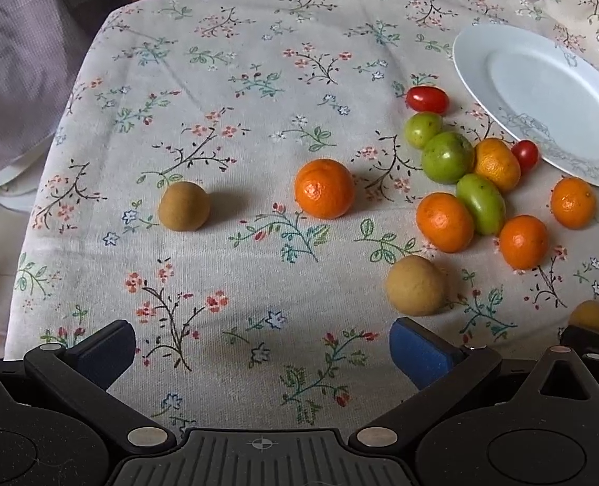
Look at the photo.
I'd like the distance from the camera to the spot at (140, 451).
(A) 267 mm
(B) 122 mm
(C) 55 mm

(C)

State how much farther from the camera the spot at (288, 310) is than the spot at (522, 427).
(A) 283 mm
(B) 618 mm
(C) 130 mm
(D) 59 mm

(C)

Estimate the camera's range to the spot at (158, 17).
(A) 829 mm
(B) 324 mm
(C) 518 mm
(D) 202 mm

(B)

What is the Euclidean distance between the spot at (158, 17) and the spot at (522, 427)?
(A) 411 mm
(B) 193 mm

(A)

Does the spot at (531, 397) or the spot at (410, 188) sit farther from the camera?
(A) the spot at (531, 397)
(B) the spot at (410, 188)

(B)

